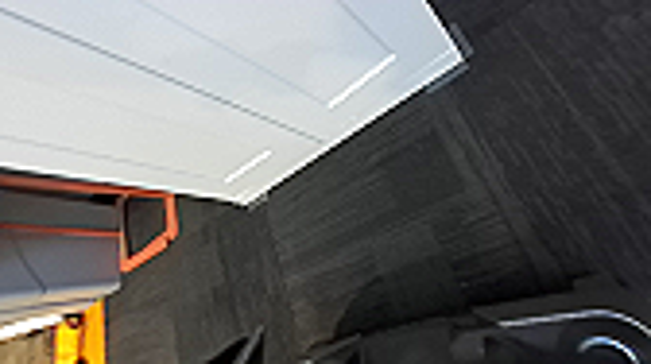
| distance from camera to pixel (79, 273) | 148.8 centimeters |
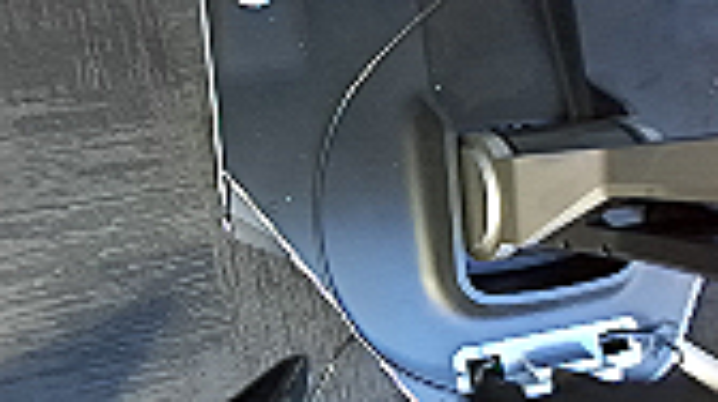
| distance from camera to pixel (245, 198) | 37.9 centimeters |
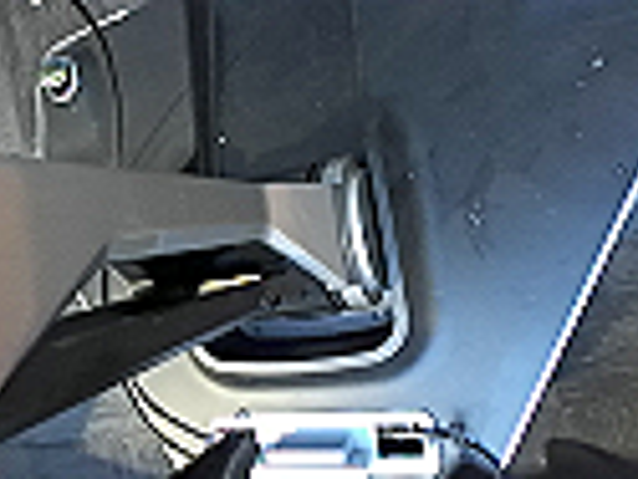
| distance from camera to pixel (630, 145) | 33.6 centimeters |
